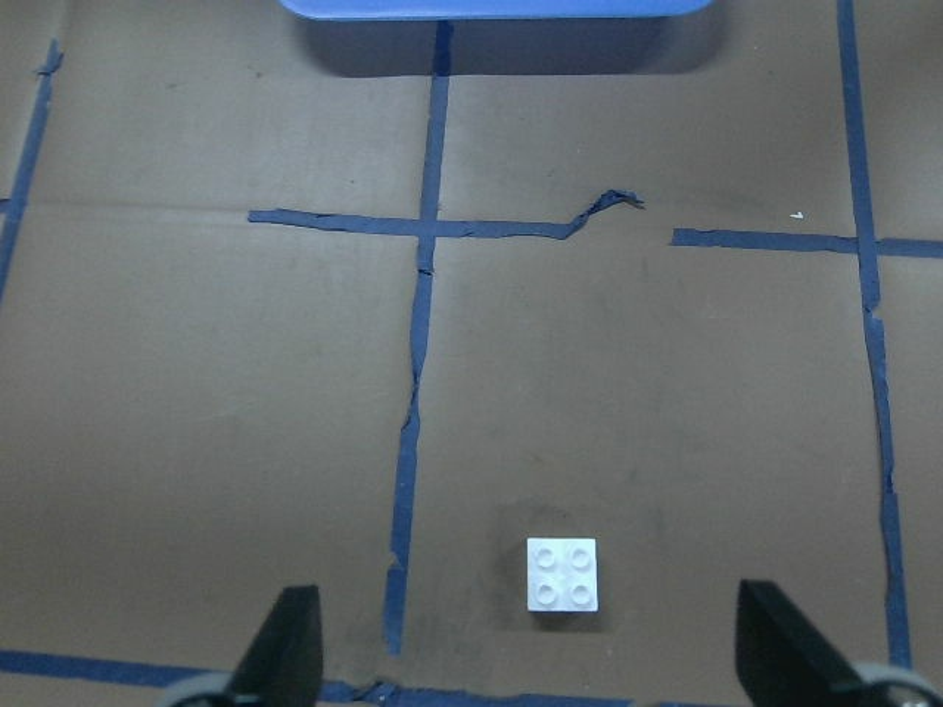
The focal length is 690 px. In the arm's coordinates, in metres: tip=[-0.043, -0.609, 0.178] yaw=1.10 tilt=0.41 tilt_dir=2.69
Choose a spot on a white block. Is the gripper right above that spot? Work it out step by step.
White block: at (562, 563)
Spot straight below the gripper: (505, 583)
Error right in the picture ≈ 0.025 m
Error up in the picture ≈ 0.008 m
Picture right, in the arm's axes = (cos(yaw), sin(yaw)) = (cos(1.10), sin(1.10)) = (0.454, 0.891)
Picture up, in the arm's axes = (-sin(yaw), cos(yaw)) = (-0.891, 0.454)
Move = error right × picture right + error up × picture up = 0.025 × (0.454, 0.891) + 0.008 × (-0.891, 0.454) = (0.004, 0.026) m
New position = tip + move = (-0.043, -0.609) + (0.004, 0.026) = (-0.039, -0.583) m
Distance to move = √(0.004² + 0.026²) = 0.026 m
Lined up (within 0.02 m)? 0.026 ≥ 0.02, so no
